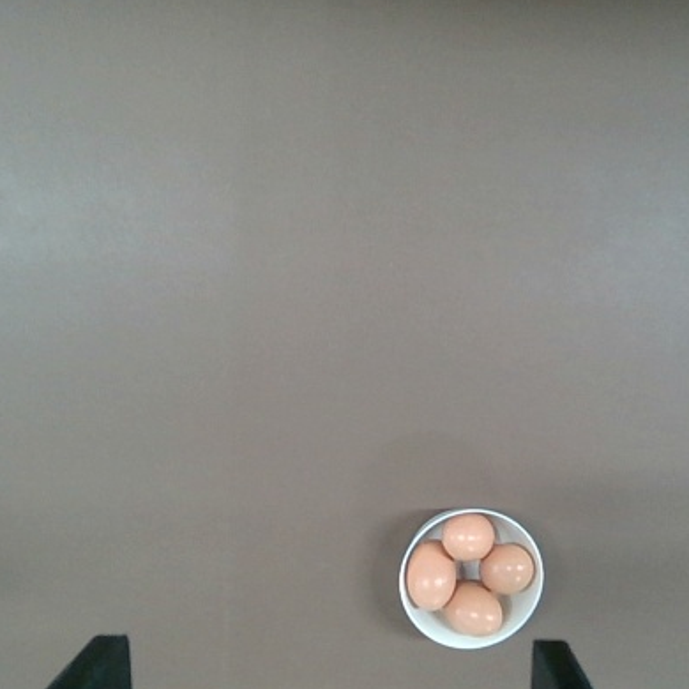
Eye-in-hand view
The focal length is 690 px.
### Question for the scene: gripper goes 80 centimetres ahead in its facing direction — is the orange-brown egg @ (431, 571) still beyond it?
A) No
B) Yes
A

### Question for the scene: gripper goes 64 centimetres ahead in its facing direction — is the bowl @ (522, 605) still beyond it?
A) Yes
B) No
B

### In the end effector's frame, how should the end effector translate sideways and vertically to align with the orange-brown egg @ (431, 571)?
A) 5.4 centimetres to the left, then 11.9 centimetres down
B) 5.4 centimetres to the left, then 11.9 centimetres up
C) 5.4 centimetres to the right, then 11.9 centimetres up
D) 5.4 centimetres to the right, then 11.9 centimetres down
D

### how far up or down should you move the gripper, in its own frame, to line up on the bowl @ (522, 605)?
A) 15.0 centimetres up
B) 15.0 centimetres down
B

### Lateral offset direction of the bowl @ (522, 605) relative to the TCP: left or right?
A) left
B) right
B

